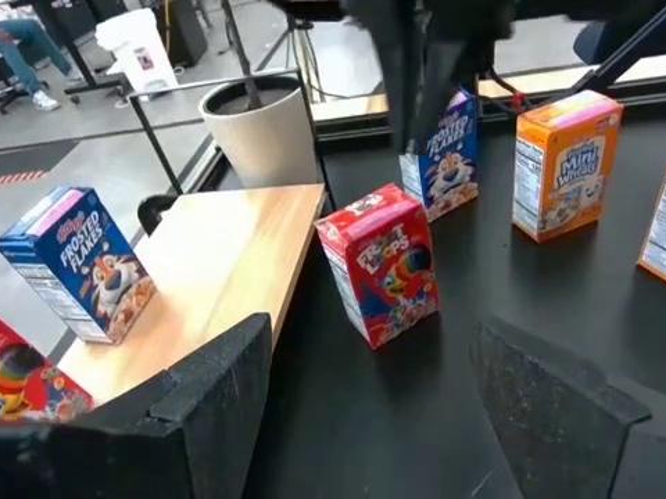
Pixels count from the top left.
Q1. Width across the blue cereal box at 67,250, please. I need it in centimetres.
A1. Somewhere near 8.0 centimetres.

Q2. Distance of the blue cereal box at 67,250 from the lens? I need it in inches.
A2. 13.8 inches from the camera.

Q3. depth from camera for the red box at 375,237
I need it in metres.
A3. Roughly 0.325 metres from the viewpoint.

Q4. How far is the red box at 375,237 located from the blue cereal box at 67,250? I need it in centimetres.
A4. I'd say 24.0 centimetres.

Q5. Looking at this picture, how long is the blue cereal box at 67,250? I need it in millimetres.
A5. I'd guess 128 millimetres.

